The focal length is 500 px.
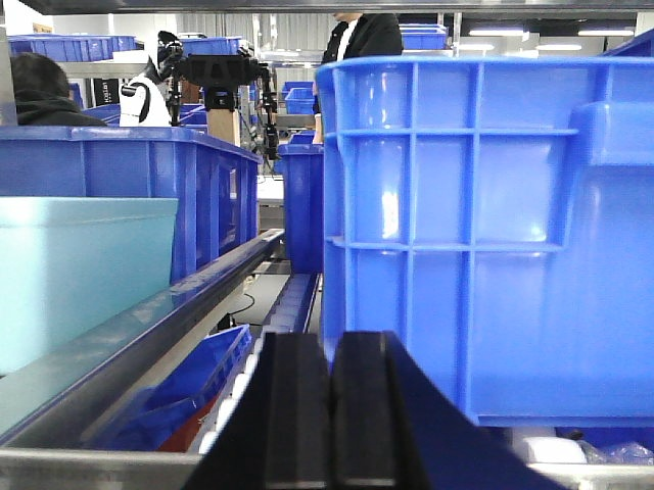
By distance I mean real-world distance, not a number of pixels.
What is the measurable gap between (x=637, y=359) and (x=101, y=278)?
0.33 meters

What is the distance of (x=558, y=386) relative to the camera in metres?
0.24

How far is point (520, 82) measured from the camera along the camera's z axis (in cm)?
21.2

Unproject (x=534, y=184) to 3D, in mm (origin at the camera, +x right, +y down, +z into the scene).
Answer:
(90, -19, 221)

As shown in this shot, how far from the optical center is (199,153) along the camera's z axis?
0.55 meters

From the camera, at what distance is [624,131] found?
0.20 m

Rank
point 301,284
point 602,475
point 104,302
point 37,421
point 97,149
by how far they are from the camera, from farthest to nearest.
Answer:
point 301,284, point 97,149, point 104,302, point 602,475, point 37,421

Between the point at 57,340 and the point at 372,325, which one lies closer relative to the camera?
the point at 372,325

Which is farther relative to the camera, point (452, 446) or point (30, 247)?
point (30, 247)

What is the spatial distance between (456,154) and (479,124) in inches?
0.61

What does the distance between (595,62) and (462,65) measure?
0.194 ft

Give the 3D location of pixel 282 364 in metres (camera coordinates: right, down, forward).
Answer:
(-0.009, 0.026, 0.097)

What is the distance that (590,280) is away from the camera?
0.23 m

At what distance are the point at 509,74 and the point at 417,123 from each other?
4.2cm

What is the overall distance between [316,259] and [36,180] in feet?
1.13

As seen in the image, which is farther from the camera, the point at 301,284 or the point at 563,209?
the point at 301,284

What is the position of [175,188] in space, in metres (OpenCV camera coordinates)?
(-0.151, -0.040, 0.502)

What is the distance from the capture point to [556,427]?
0.877 ft

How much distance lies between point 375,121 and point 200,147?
0.37 metres

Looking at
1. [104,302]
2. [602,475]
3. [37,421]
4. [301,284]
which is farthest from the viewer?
[301,284]

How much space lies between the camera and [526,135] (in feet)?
0.71

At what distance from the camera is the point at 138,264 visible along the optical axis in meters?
0.43

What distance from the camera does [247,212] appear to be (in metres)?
0.84
